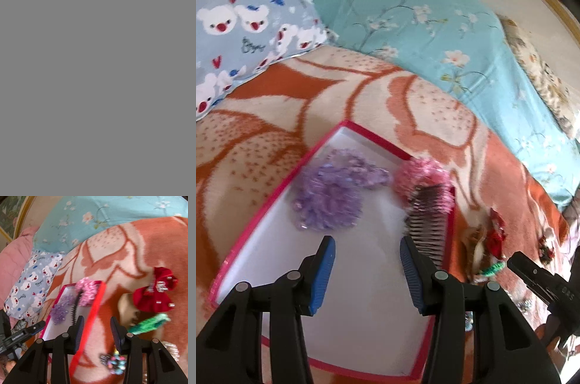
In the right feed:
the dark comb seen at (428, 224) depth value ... 23.8 cm
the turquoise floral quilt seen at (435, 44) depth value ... 33.5 cm
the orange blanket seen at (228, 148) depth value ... 16.4 cm
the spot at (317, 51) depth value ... 33.8 cm
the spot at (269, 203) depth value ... 14.6 cm
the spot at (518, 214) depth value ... 40.7 cm
